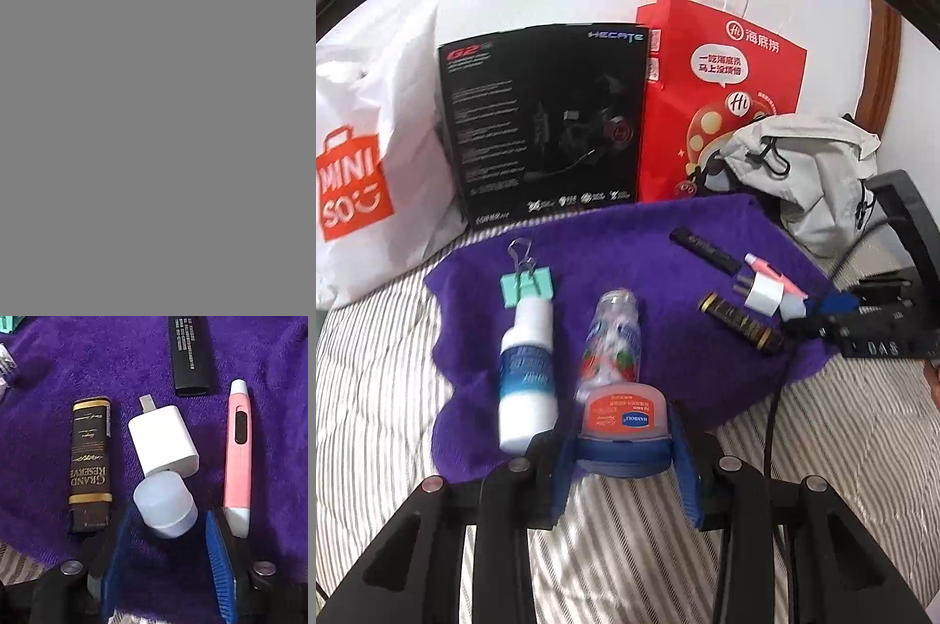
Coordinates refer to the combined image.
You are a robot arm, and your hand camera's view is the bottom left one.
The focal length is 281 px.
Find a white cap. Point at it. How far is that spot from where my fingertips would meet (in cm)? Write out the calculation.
Where the fingertips would meet: pixel (170, 521), depth ≈ 12.9 cm
White cap: pixel (165, 505), depth ≈ 11.3 cm
Forward = object depth - fingertip depth = 11.3 - 12.9 = -1.6 cm
Right of the fingertips ≈ -0.2 cm
Down from the fingertips ≈ -1.2 cm
Straight-line distance = sqrt(forward^2 + right^2 + down^2) = sqrt((-1.6)^2 + (-0.2)^2 + (-1.2)^2) = 2.0 cm
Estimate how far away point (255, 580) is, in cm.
7.4
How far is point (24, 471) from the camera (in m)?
0.154
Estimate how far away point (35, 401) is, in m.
0.175
